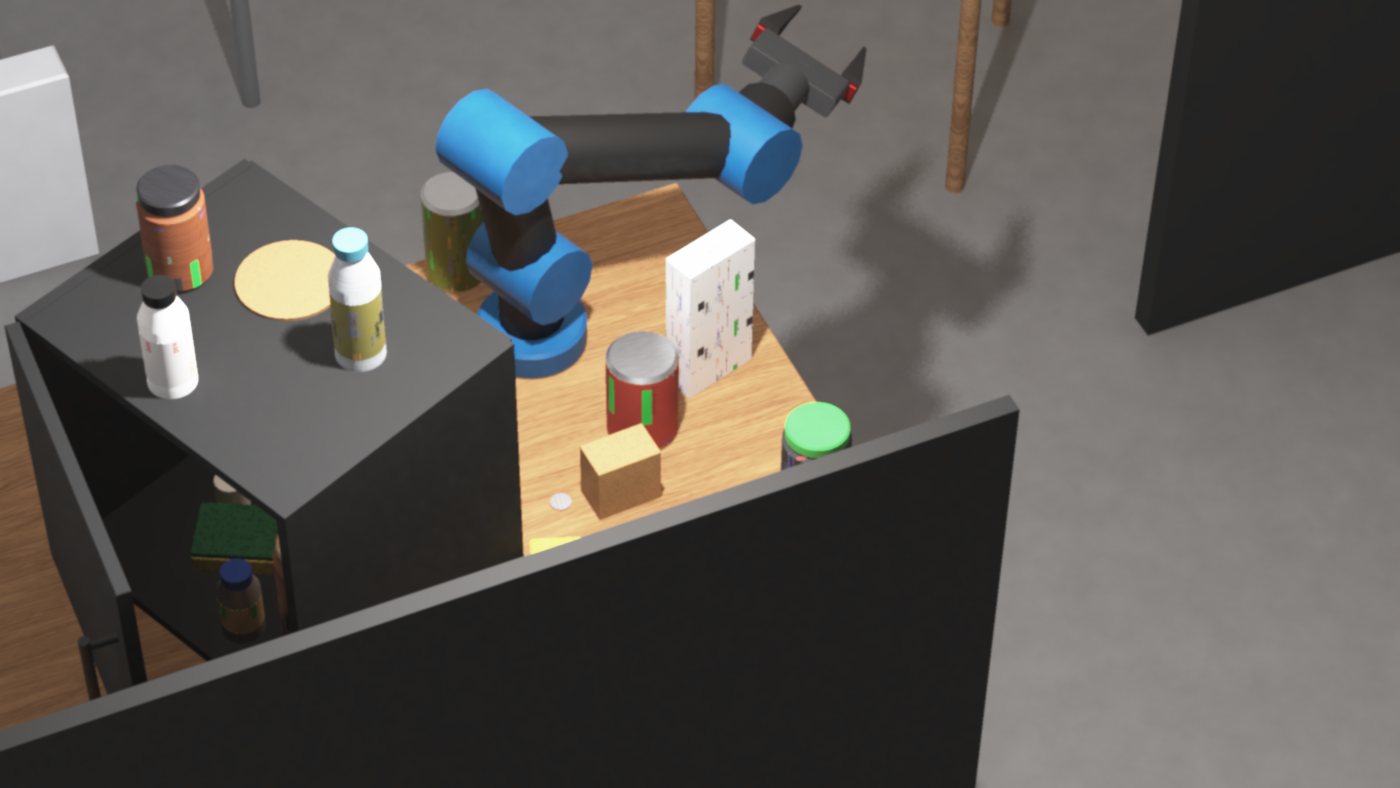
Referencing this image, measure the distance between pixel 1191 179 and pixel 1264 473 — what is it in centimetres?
41.2

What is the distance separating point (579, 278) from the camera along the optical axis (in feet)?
11.381

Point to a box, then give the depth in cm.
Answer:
(711,306), 343.0 cm

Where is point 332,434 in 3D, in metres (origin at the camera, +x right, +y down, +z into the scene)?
(-0.329, 0.036, 3.023)

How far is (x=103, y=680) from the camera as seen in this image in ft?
10.588

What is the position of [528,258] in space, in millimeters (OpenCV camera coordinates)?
(-173, -137, 3416)

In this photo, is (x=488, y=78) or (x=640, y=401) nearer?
(x=640, y=401)

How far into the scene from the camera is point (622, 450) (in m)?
3.362

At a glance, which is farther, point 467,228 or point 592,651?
point 467,228

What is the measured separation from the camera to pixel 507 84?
5.105m

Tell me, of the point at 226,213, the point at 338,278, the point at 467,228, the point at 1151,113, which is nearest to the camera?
the point at 338,278

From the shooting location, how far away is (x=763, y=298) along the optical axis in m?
4.804

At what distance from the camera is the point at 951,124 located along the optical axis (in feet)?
15.961

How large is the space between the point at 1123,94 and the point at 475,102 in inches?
78.42

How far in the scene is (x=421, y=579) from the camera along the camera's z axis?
3193mm

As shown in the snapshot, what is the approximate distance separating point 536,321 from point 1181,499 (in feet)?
4.555

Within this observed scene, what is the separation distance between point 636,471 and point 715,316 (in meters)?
0.193

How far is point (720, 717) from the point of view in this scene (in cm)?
315.7
